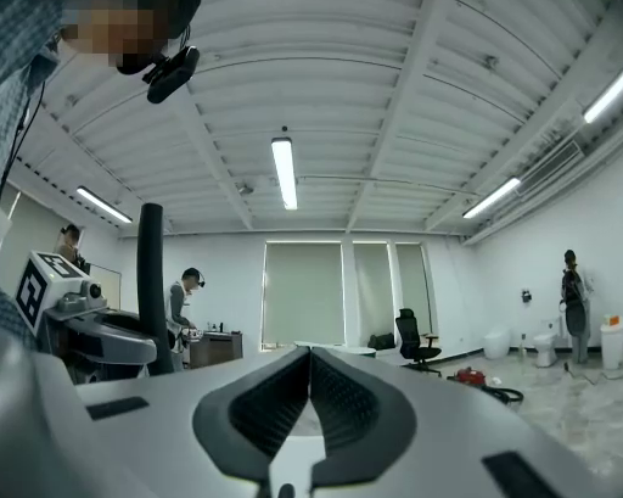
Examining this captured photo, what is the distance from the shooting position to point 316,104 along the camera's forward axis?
1.504 meters

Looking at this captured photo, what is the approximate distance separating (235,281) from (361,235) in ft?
9.218

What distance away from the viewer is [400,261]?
3.806 meters

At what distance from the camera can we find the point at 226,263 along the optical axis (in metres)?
3.498

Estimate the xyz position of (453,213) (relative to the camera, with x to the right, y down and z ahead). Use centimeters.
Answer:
(291.5, -74.7, 319.5)

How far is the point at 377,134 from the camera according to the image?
1.828m

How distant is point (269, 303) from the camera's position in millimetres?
3388

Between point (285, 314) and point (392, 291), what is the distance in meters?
2.237

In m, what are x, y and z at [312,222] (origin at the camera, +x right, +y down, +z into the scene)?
(0.013, -0.536, 3.619)

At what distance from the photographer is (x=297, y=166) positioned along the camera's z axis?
2.312 m

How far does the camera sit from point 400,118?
1399 mm

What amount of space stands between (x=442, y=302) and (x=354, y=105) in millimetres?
3946

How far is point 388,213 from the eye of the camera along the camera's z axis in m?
3.470

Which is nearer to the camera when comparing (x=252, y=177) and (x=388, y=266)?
(x=252, y=177)

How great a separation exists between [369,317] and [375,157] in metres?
2.833

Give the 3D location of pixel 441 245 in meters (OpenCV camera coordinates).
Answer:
(3.054, -0.106, 3.793)

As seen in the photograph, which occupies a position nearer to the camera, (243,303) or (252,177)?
(252,177)

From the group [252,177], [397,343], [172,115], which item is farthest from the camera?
[397,343]

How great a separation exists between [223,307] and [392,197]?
145.82 inches

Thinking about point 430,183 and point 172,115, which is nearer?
point 172,115

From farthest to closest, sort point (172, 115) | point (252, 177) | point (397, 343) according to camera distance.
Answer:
point (397, 343)
point (252, 177)
point (172, 115)

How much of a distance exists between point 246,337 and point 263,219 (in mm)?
2313

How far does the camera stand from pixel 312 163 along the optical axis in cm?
227.6
